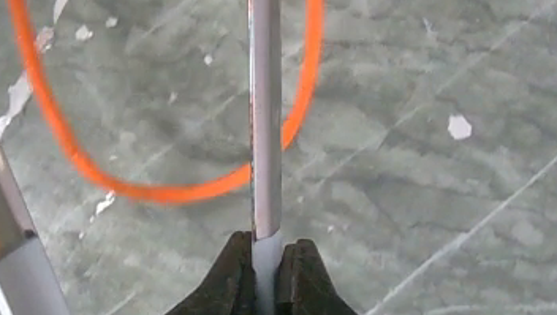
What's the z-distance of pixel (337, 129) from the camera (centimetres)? 20.2 cm
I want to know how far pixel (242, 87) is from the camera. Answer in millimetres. 199 mm
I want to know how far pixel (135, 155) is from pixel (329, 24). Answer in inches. 2.7 in
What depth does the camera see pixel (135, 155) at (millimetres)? 203 mm
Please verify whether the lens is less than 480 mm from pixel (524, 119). yes
